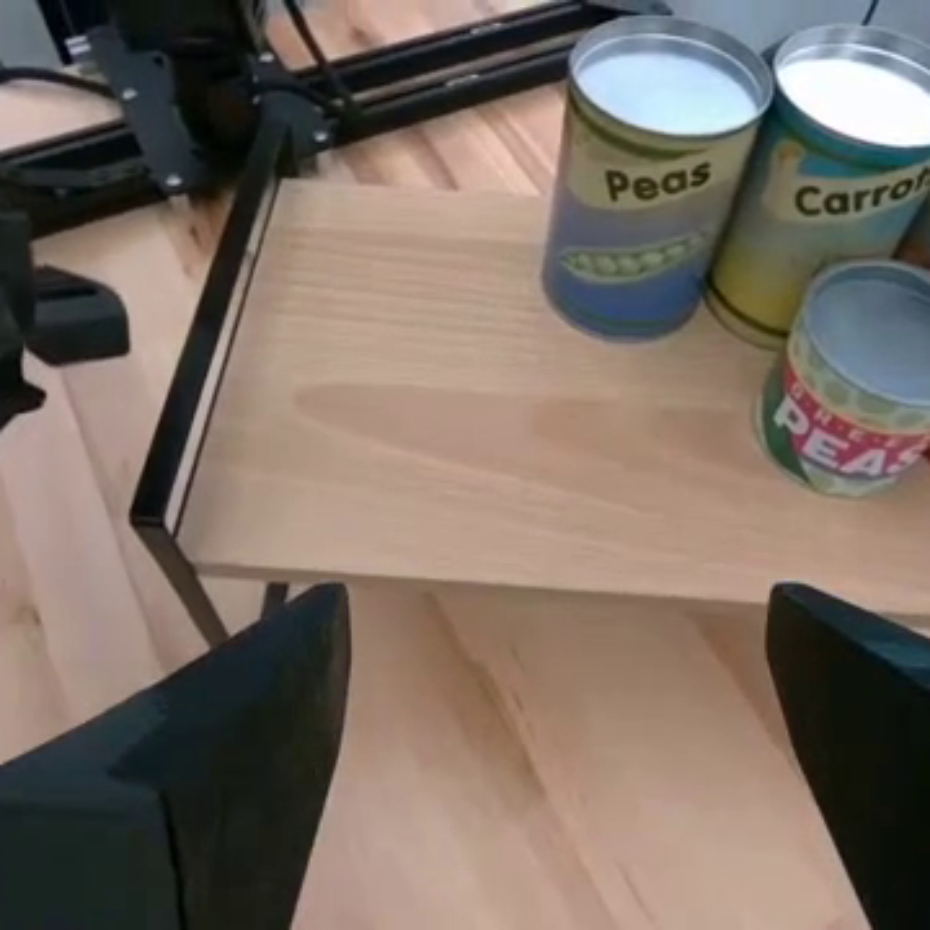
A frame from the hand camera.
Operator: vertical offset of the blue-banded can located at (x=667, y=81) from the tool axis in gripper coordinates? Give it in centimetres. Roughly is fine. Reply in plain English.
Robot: The up/down move of the end effector in its own frame that lines it up with the blue-banded can located at (x=667, y=81) is 8 cm up.
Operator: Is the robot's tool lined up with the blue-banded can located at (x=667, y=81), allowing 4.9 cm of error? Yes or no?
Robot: No
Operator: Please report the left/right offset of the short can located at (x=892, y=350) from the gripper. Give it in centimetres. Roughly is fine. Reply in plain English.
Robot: Lining my fingers up with the short can located at (x=892, y=350) takes a sideways move of 12 cm right.
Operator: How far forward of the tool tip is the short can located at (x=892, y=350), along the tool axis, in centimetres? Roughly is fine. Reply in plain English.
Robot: The forward offset of the short can located at (x=892, y=350) from the gripper's fingertips along the gripper's pointing direction is 18 cm.
